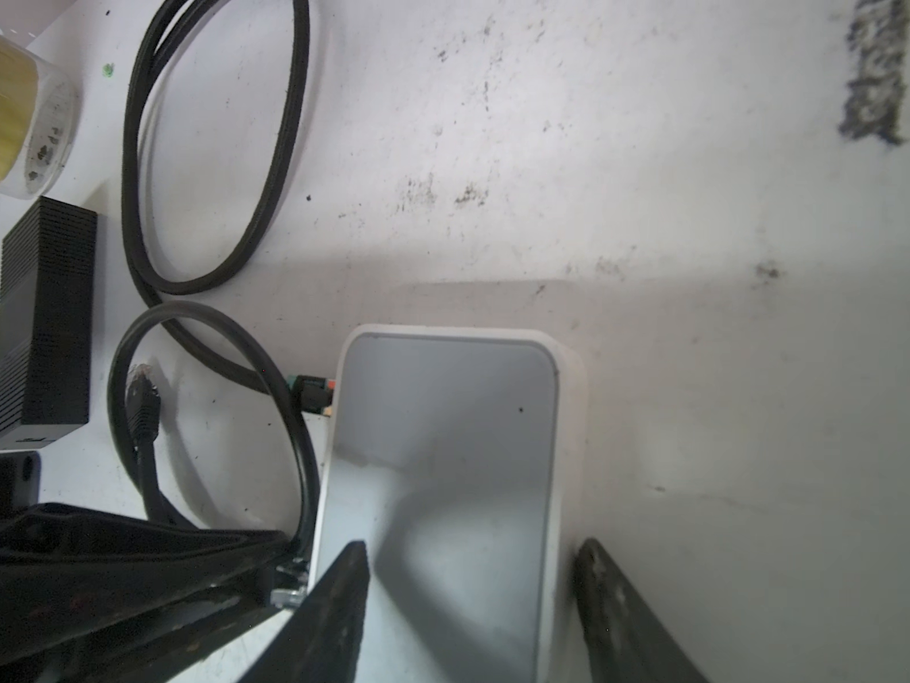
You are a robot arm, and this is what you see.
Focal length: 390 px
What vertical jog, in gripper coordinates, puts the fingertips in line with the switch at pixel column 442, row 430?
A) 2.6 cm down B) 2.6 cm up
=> B)
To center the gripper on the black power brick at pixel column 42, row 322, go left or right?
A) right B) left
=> B)
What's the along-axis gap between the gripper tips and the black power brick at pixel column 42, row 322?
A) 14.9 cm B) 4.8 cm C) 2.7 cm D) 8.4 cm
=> A)
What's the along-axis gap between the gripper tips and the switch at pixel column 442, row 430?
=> 1.4 cm
